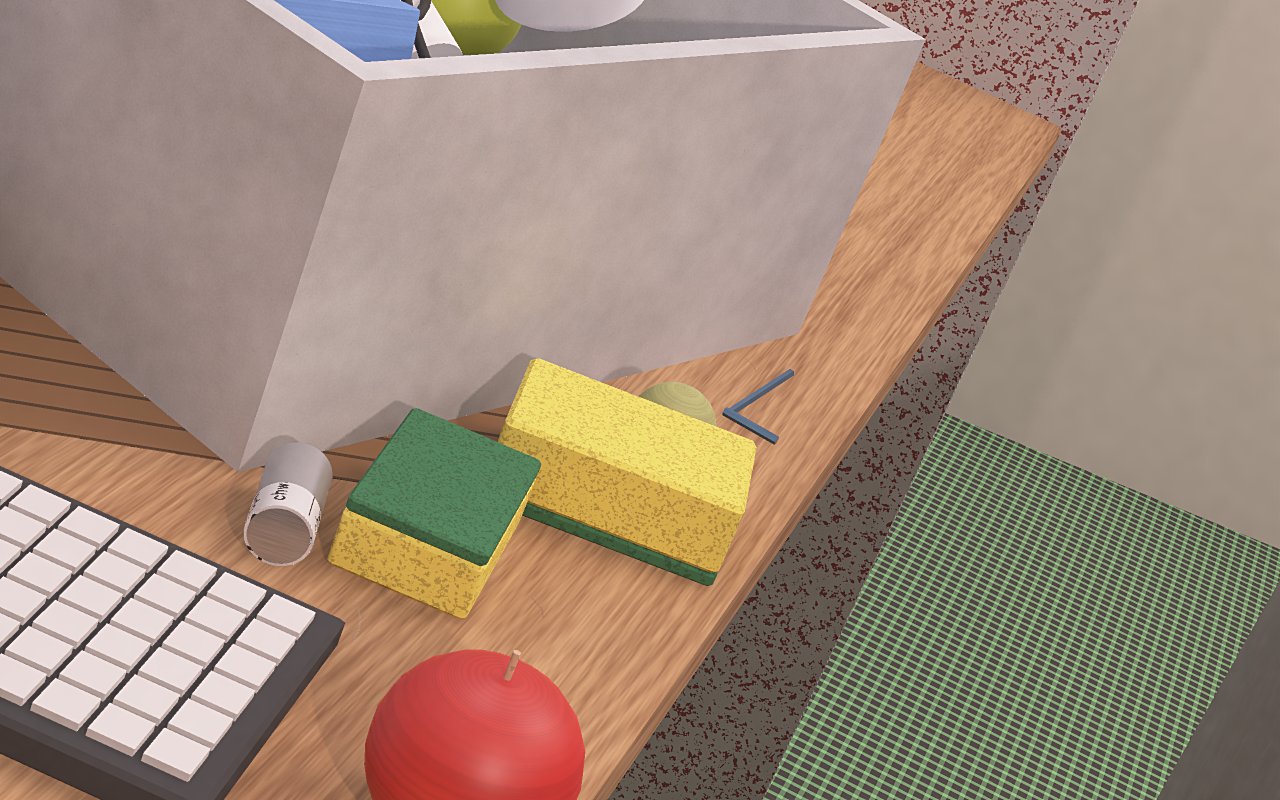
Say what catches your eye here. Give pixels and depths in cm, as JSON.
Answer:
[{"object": "sponge", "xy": [629, 471], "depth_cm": 95.7}, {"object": "battery", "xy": [288, 504], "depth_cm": 86.7}]

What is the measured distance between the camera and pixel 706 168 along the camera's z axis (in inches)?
42.21

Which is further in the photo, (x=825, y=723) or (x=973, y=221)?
(x=825, y=723)

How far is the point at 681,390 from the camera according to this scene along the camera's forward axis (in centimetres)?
103.5

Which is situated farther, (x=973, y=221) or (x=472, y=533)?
(x=973, y=221)

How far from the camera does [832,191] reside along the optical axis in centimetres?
117.9

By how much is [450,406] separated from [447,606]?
151mm

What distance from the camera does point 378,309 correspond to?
0.937 meters

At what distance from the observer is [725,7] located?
1.218m

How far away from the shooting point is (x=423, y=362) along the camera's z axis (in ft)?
3.222

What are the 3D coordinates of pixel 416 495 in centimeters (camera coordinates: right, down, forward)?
(-8.4, 3.6, 89.3)

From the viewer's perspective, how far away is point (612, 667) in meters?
0.898

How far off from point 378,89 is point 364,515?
0.156 m

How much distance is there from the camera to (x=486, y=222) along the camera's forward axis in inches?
37.84

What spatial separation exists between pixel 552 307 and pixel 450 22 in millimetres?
216

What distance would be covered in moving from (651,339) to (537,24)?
0.165m

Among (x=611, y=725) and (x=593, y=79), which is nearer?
(x=611, y=725)

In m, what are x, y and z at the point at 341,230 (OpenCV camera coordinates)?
(-0.112, -0.064, 0.890)
